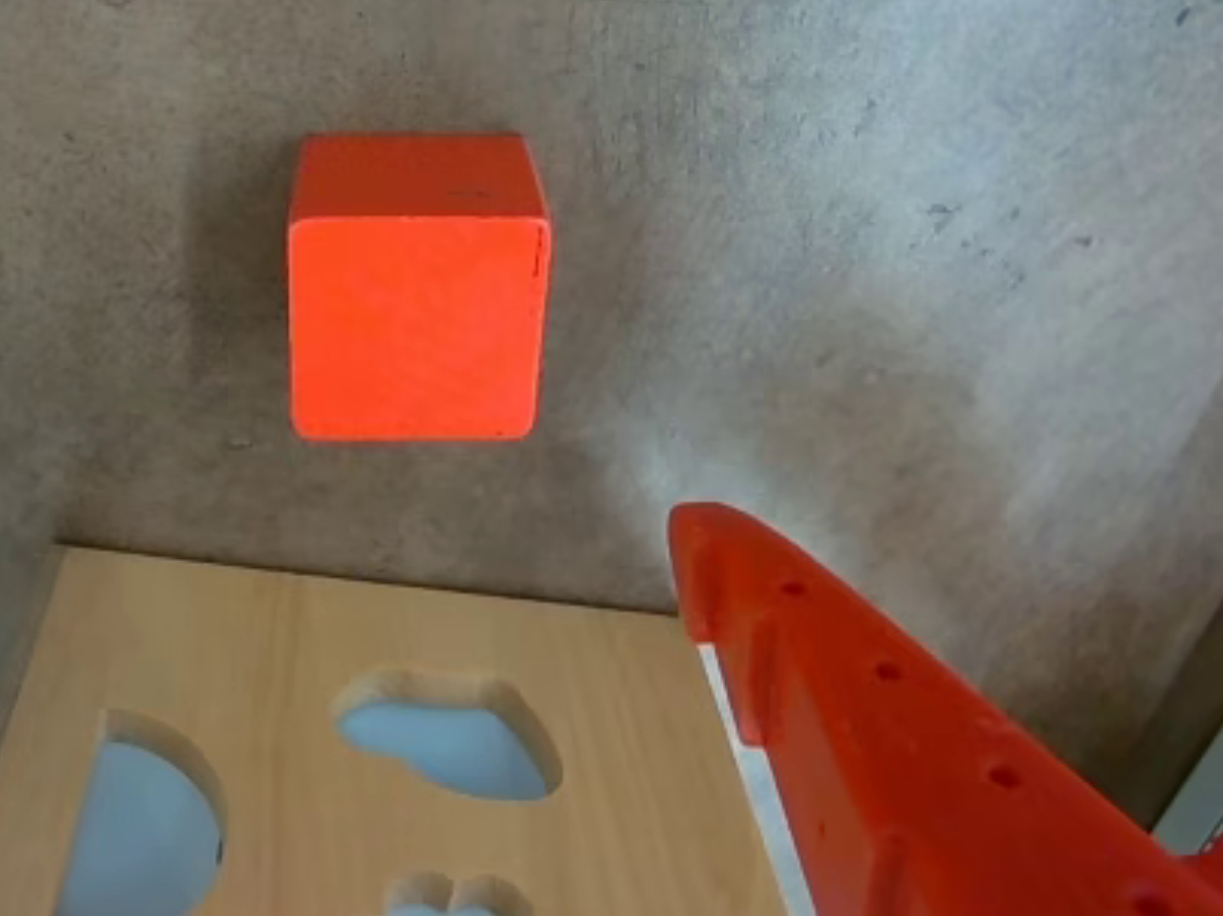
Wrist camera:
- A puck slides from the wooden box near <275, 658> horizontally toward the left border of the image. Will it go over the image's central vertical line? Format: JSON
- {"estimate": "no"}
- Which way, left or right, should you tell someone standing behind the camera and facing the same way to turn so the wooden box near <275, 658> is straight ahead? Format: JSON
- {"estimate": "left"}
